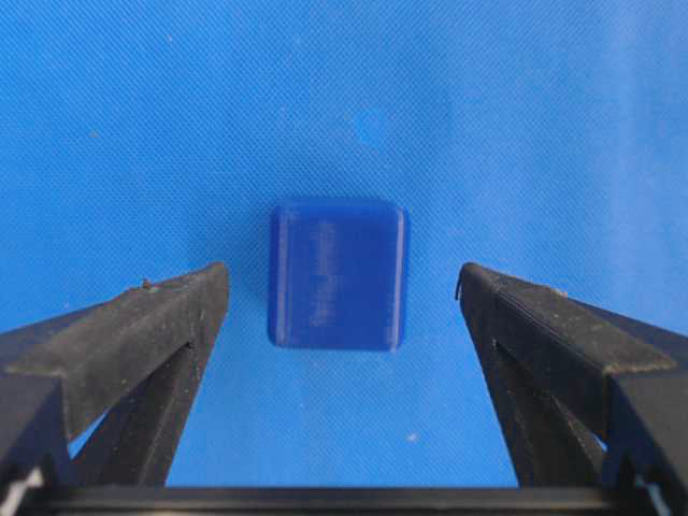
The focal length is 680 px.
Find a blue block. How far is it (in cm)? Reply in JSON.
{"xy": [339, 275], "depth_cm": 17.7}
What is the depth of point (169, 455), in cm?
13.2
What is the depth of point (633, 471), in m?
0.087
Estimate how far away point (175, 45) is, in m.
0.208
